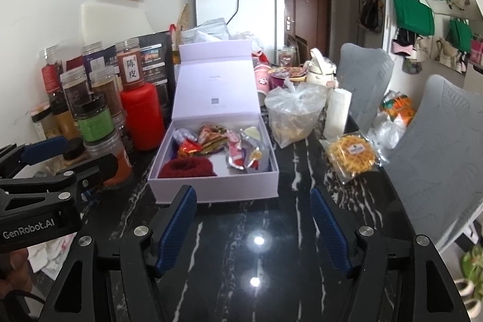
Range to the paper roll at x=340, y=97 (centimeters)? 45.3 centimeters
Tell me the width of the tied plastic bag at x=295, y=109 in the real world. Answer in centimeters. 12.0 centimeters
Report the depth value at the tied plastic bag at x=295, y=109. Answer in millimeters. 462 millimeters
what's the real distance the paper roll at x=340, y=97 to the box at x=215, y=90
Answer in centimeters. 31.8 centimeters
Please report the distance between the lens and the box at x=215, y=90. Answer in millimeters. 548 millimeters
